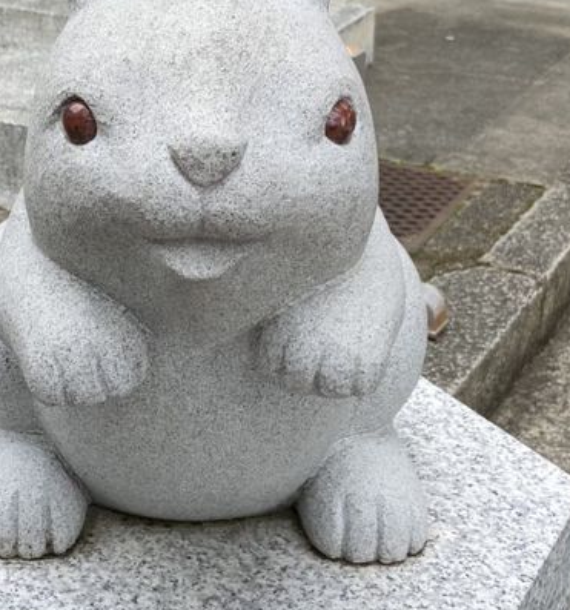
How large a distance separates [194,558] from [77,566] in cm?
18

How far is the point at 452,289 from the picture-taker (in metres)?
3.76

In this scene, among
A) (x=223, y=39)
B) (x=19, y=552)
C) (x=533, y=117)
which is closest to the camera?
(x=223, y=39)

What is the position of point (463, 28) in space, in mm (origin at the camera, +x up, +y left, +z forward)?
(1415, -912, 6616)

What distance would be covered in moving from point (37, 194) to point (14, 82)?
322 cm

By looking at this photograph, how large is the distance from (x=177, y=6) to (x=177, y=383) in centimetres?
51

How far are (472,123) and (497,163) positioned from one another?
500 mm

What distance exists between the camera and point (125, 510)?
2.08m

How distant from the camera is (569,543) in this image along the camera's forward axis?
224 centimetres

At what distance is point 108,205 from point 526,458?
1131 millimetres

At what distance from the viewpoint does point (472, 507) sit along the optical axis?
2.22 meters

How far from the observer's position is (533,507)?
223 centimetres

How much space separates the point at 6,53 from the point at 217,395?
3.65 metres

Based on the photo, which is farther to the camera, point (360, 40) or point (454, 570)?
point (360, 40)

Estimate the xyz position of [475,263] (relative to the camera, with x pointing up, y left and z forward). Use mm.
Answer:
(127, -574, 3951)

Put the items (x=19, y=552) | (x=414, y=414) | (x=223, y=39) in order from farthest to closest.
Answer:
(x=414, y=414)
(x=19, y=552)
(x=223, y=39)

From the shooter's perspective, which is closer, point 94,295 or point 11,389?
point 94,295

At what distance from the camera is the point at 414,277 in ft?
6.78

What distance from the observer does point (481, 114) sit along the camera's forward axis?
5353 mm

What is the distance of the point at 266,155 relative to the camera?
154cm

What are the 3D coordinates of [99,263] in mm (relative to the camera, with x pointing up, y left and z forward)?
(53, 236, 1637)

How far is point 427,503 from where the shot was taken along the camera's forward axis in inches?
86.6

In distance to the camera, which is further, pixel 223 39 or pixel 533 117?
pixel 533 117
